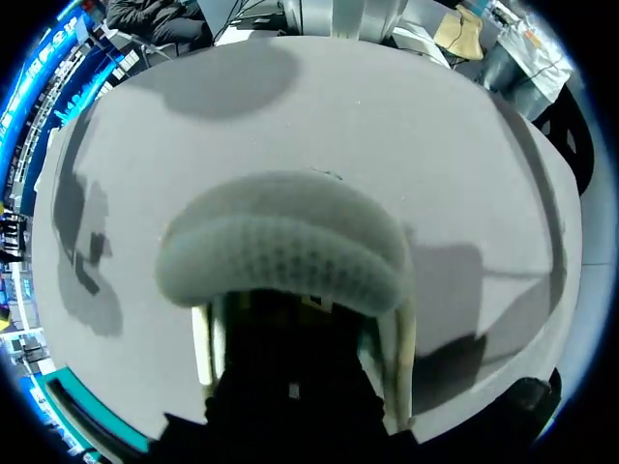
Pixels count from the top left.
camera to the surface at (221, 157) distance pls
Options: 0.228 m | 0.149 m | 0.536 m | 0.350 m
0.149 m
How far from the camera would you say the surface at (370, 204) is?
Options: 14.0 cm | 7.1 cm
14.0 cm
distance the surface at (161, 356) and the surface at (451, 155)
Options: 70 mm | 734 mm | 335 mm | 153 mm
335 mm
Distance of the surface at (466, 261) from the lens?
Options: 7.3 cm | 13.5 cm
13.5 cm
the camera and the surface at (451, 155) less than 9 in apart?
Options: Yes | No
Yes
